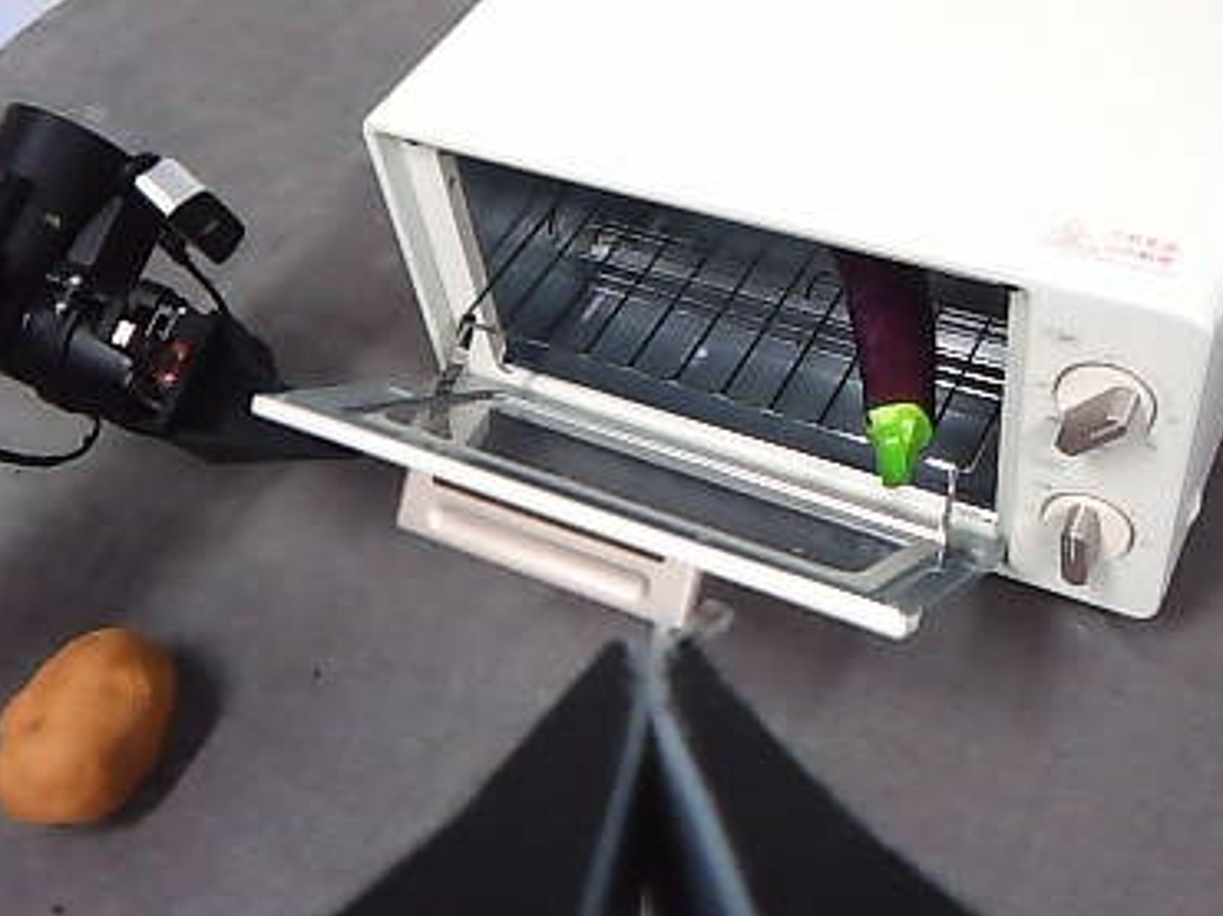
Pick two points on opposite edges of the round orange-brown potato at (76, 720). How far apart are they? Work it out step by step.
Real size ≈ 6.6 cm
Edges: (31, 680), (146, 784)
Size in the image = √((146 − 31)² + (784 − 680)²) = 155 px
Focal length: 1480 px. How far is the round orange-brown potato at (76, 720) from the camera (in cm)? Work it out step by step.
Depth = focal length × real size ÷ size in the image = 1480 × 6.6 ÷ 155 = 63.0 cm
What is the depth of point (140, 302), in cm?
64.6
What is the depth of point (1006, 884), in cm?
58.7
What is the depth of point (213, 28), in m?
1.087
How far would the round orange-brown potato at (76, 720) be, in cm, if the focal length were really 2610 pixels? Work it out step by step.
Depth = focal length × real size ÷ size in the image = 2610 × 6.6 ÷ 155 = 111.1 cm
